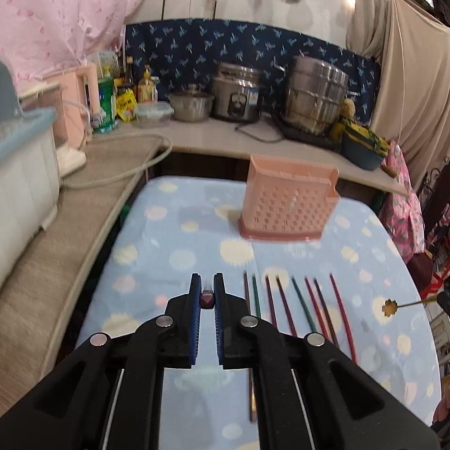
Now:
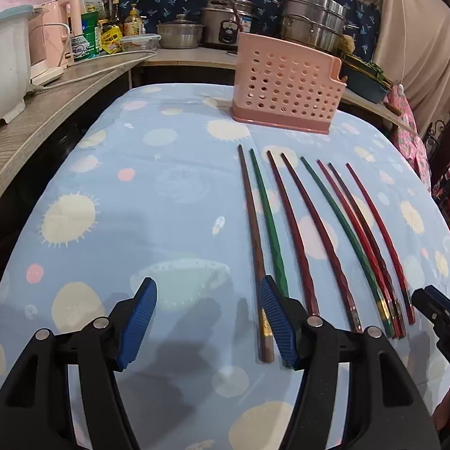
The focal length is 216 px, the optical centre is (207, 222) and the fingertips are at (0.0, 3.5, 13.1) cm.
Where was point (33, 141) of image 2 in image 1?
[84, 272]
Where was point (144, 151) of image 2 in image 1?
[171, 276]
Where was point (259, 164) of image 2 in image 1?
[259, 291]
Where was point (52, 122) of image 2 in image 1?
[94, 251]
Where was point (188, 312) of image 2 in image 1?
[198, 398]
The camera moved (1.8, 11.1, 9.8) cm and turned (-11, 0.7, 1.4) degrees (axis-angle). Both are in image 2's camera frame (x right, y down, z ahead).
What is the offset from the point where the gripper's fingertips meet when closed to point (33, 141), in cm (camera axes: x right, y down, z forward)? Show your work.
Same point in image 1: (84, 272)
Lens distortion: too large to triangulate
Depth by eye ≈ 16.4 cm
Right of the camera ≈ -18.8 cm
Down from the camera ≈ -8.9 cm
From the fingertips = (right, down, depth) − fingertips = (-18.8, -8.9, 16.4) − (0.0, 3.5, 13.1) = (-18.8, -12.4, 3.3) cm
Would closing now pinch that exact spot? no
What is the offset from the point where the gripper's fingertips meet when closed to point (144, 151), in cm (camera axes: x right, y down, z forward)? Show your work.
Same point in image 1: (171, 276)
Lens distortion: too large to triangulate
Depth by eye ≈ 24.6 cm
Right of the camera ≈ -7.7 cm
Down from the camera ≈ -8.7 cm
From the fingertips = (right, down, depth) − fingertips = (-7.7, -8.7, 24.6) − (0.0, 3.5, 13.1) = (-7.7, -12.2, 11.5) cm
Would closing now pinch that exact spot? no
